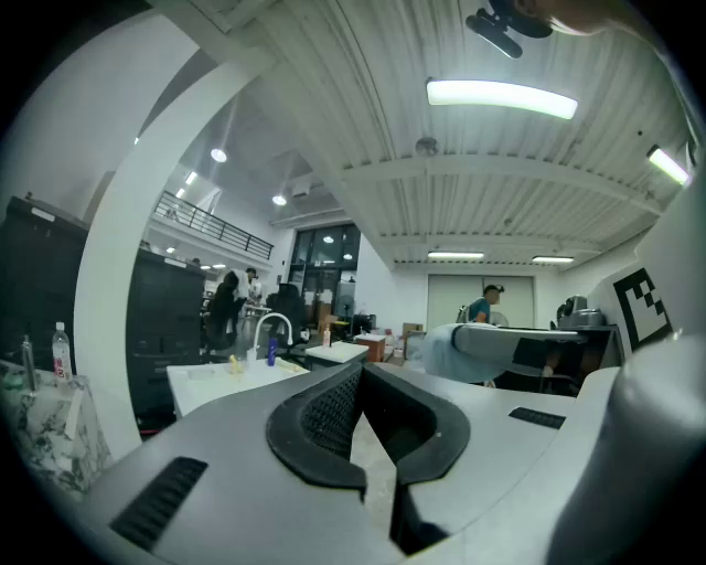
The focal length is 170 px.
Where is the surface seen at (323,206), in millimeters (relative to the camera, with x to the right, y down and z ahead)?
(-1352, -2895, 6141)

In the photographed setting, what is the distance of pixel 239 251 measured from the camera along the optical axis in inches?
217.70

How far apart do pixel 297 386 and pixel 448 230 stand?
353.3 centimetres

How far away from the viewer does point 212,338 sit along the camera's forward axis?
1.290 metres

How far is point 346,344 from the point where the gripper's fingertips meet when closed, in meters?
1.964

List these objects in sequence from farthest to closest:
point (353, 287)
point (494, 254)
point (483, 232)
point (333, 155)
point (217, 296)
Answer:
point (353, 287), point (494, 254), point (483, 232), point (333, 155), point (217, 296)

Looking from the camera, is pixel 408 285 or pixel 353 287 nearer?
pixel 408 285

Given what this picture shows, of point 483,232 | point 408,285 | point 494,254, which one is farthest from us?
point 408,285

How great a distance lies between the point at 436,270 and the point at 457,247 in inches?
55.60

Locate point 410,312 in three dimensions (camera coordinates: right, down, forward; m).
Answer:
(1.548, 0.941, 4.784)

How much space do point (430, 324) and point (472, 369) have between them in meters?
5.039

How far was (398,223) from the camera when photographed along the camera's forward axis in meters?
2.992

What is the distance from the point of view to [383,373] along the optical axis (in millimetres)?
89

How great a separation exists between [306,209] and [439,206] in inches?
219.05

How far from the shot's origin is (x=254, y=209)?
6013mm

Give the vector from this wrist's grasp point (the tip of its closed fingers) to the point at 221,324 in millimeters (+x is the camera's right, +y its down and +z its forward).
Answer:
(-1421, 400, 1304)

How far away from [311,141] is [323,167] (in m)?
0.328

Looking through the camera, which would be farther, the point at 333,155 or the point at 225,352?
the point at 225,352

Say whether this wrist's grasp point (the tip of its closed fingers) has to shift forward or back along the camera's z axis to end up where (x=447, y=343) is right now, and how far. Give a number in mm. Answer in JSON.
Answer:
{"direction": "forward", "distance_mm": 26}

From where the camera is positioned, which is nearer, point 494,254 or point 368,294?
point 494,254

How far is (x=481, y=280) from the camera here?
14.391 feet

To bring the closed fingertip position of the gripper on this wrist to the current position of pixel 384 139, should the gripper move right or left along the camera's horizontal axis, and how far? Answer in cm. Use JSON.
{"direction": "right", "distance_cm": 25.6}

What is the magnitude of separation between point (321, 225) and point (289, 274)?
8.017 ft

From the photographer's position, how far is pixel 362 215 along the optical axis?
8.234 ft

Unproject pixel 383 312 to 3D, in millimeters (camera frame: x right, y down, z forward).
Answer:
(754, 967, 5001)

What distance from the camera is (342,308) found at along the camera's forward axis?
557.2 cm

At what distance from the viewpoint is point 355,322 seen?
15.461ft
